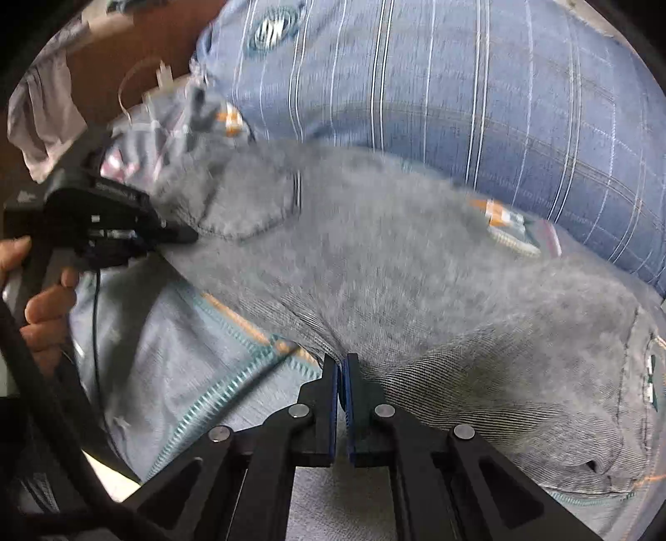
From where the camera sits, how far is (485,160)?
0.295 metres

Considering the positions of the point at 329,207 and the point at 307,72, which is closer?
the point at 329,207

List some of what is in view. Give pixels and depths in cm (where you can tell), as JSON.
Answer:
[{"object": "blue plaid quilt", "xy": [458, 83]}, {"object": "pale sheet", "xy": [175, 374], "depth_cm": 15.1}]

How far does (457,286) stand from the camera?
0.187 meters

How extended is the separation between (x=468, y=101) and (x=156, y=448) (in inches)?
20.16

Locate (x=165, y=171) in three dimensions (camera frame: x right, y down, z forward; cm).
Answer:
(-29.2, -20.4, 32.7)

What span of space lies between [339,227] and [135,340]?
214 millimetres

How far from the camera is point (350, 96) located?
1.060 feet

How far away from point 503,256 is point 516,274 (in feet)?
0.082

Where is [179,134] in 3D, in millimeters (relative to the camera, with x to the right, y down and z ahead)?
(-297, -296, 344)

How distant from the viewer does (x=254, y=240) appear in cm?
22.3

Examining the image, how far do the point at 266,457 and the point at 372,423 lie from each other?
3.8cm

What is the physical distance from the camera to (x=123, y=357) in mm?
159

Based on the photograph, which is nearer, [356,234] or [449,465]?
[449,465]

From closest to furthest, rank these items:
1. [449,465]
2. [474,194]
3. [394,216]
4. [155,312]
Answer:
[449,465] → [155,312] → [394,216] → [474,194]

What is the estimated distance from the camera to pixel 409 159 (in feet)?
1.160

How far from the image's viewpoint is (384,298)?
18.4 cm

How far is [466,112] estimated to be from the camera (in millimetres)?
265
